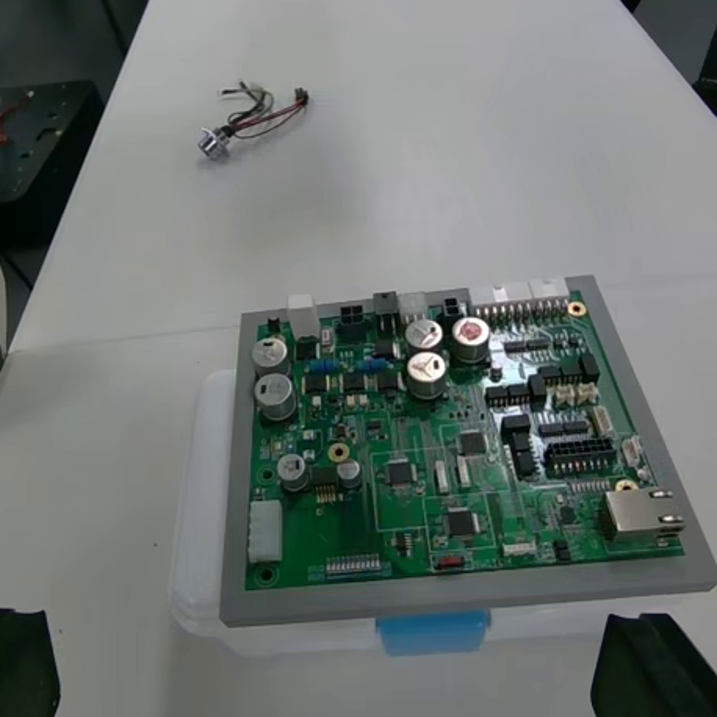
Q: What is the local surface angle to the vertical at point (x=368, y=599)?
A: 88°
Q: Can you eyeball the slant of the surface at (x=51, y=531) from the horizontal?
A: 0°
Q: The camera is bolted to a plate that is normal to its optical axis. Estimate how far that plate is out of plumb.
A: 52°
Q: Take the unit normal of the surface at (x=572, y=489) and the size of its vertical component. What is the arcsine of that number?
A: 86°
